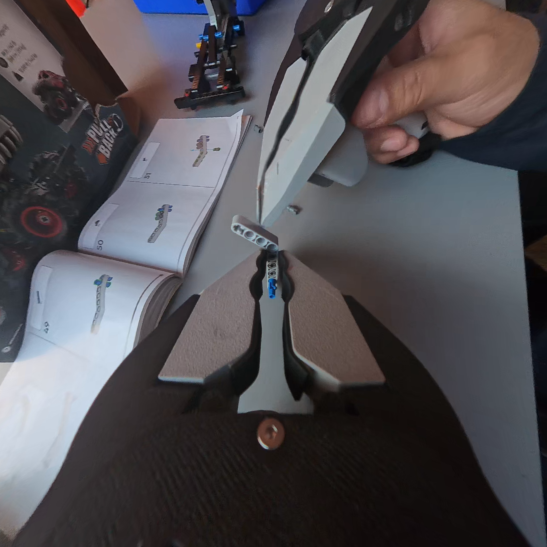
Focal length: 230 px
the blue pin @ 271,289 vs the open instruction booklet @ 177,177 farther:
The open instruction booklet
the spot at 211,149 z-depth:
25 cm
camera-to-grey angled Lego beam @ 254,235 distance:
13 cm
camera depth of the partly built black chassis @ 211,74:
28 cm
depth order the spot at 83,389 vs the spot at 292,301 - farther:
The spot at 83,389
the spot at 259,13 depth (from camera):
34 cm
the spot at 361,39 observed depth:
10 cm
